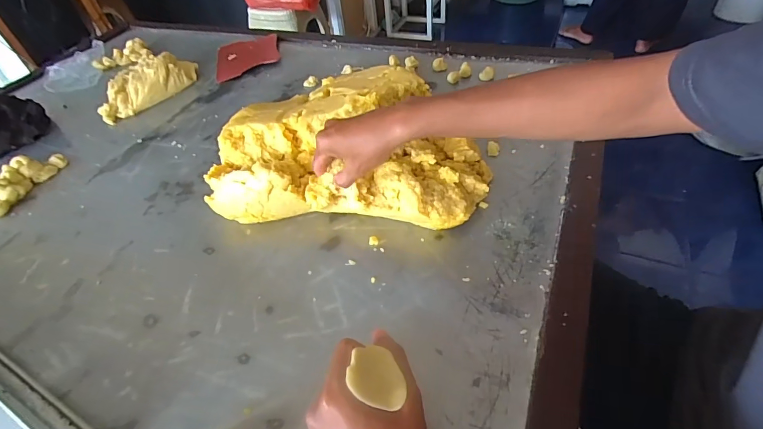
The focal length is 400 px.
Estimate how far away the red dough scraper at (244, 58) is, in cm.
86.2
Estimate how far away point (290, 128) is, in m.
0.453
